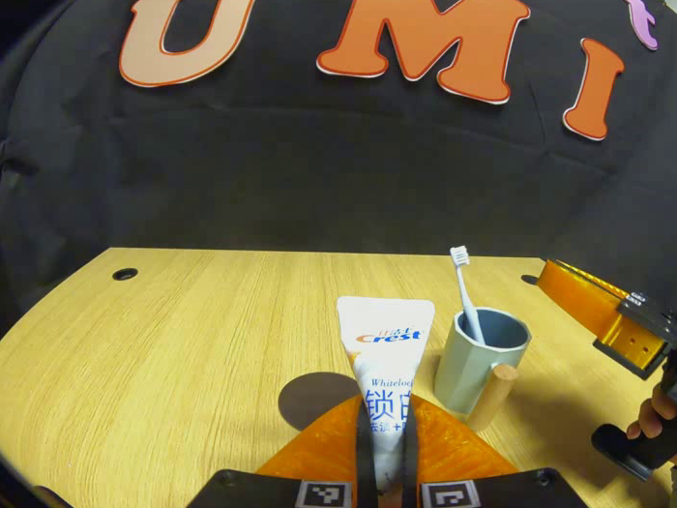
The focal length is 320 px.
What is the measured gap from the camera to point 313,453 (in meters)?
0.087

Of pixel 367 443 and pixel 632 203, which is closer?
pixel 367 443

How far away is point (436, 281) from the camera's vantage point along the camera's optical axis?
1.960ft

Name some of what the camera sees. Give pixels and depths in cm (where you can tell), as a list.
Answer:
- light wooden desktop [154,365]: 33.3 cm
- white toothbrush [464,287]
- pale blue cup [479,363]: 24.1 cm
- white toothpaste tube [386,345]: 13.3 cm

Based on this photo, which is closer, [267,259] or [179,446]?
[179,446]

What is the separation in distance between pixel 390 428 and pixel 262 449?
0.229 m

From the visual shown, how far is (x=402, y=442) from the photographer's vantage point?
96 millimetres

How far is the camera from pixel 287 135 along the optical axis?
0.531 metres

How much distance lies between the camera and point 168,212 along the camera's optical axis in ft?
1.925

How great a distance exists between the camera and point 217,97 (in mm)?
466

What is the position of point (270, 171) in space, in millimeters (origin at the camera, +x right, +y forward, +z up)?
(-134, 567, 178)

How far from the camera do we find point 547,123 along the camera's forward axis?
51.8 cm

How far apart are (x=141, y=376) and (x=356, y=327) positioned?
342 mm

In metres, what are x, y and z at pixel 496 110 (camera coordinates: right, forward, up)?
(0.311, 0.514, 0.343)

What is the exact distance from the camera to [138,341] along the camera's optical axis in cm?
36.8

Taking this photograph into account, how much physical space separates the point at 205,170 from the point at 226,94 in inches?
6.72

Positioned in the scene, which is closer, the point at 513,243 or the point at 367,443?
the point at 367,443

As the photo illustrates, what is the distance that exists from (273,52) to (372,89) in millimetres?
201
